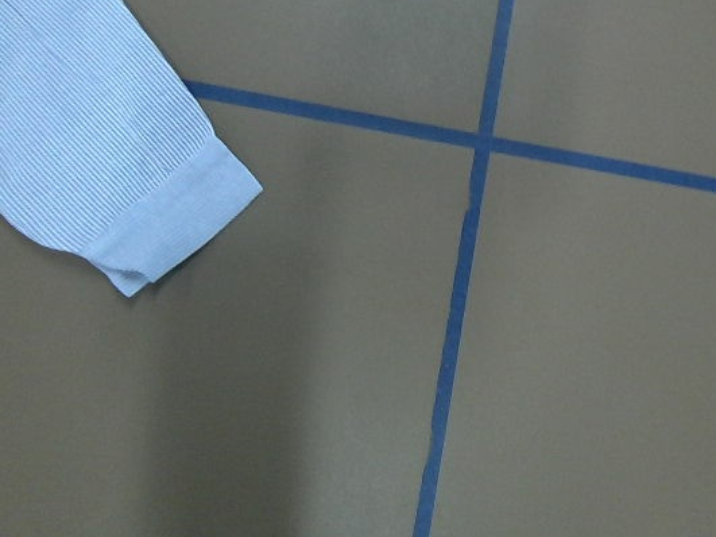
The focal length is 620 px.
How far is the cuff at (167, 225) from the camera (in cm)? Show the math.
True size ≈ 10.1 cm
Edge pixels: (108, 277), (241, 162)
Size in the image = √((241 - 108)² + (277 - 162)²) = 176 px
Depth = focal length × true size / size in the image = 620 × 10.1 / 176 = 35.6 cm
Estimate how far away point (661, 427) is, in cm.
39.4
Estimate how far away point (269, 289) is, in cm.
38.0
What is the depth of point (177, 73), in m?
0.39
